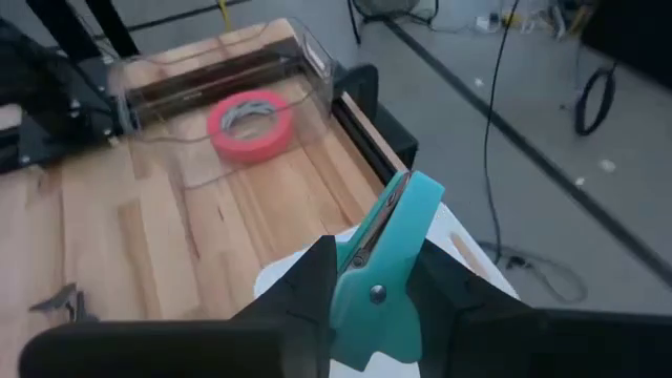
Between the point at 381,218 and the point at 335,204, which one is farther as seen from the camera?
the point at 335,204

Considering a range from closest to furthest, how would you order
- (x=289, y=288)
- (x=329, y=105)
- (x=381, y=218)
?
(x=289, y=288) < (x=381, y=218) < (x=329, y=105)

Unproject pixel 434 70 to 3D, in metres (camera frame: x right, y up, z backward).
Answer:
(0.553, 0.662, -1.870)

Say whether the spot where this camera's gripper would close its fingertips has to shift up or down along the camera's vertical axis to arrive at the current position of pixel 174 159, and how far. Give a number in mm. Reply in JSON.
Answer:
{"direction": "up", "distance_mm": 64}

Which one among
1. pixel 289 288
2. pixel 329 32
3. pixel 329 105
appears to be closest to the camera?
pixel 289 288

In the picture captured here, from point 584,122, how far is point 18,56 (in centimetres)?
194.5

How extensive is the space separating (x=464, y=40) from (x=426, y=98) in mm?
597

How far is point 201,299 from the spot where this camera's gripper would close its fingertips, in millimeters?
318

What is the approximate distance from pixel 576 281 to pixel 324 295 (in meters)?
1.436

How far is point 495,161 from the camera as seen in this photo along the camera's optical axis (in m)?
1.497

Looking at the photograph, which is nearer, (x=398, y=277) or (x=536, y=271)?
(x=398, y=277)

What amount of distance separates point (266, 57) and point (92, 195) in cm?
33.9

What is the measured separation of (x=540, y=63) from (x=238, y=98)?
196.7cm

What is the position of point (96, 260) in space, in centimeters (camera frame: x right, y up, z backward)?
(-28.0, -8.2, -39.9)

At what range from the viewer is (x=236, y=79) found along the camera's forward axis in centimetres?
55.5

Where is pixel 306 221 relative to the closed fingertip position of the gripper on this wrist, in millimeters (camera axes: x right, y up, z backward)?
(-44, -18, -310)

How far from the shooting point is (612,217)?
4.326ft

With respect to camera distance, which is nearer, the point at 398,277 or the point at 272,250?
the point at 398,277

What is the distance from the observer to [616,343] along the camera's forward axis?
0.036 meters

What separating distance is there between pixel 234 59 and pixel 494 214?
45.48 inches

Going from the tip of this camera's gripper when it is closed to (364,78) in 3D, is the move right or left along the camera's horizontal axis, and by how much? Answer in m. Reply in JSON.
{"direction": "right", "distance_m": 0.037}

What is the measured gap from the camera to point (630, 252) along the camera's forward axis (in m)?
1.236

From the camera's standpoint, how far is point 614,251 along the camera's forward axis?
4.072 feet

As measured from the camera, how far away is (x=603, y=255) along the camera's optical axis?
1235 mm

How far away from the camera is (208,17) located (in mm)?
2268

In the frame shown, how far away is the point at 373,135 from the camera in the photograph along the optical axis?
475mm

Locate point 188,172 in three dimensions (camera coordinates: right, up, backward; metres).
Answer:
(-0.200, 0.025, -0.468)
